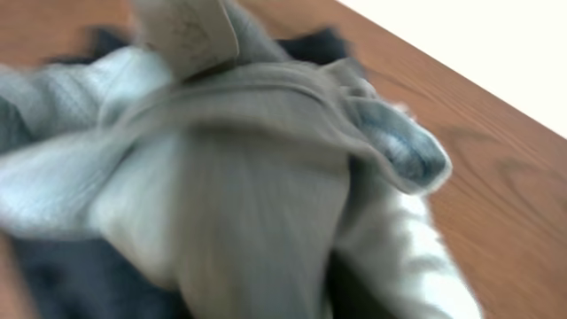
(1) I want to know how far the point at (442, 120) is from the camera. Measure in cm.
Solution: 37.3 centimetres.
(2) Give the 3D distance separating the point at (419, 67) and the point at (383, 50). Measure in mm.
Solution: Somewhere around 56 millimetres.
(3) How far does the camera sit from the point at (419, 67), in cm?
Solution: The depth is 38.6 centimetres.
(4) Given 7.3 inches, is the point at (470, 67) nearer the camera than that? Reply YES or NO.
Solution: NO.
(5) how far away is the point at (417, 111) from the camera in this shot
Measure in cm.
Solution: Somewhere near 36.7 centimetres.
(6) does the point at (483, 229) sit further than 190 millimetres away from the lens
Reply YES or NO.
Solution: YES.
